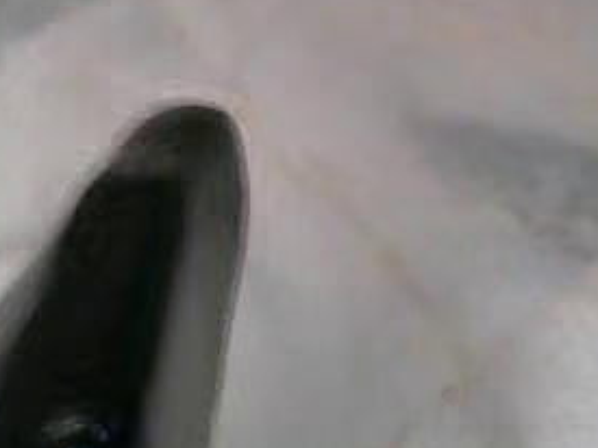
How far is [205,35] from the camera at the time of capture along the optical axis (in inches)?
29.85

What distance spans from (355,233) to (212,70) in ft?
0.637

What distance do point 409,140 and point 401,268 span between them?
100 mm

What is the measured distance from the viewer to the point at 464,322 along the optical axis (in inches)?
25.59

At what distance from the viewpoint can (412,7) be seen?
724mm

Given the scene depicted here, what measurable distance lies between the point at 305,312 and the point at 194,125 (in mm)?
593

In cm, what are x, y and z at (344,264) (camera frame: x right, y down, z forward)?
(3.5, 3.0, 67.6)

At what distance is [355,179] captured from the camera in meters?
0.688

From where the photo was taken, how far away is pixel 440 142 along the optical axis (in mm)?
681

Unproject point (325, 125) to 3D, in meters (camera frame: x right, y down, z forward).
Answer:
(0.021, -0.079, 0.706)

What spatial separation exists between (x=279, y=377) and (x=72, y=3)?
0.386 metres

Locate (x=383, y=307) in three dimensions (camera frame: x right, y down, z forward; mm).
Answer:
(63, 61, 664)

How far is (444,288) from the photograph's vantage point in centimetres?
65.7

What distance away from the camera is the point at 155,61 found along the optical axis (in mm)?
762

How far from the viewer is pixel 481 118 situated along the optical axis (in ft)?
2.225

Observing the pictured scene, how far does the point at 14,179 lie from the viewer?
0.765 meters
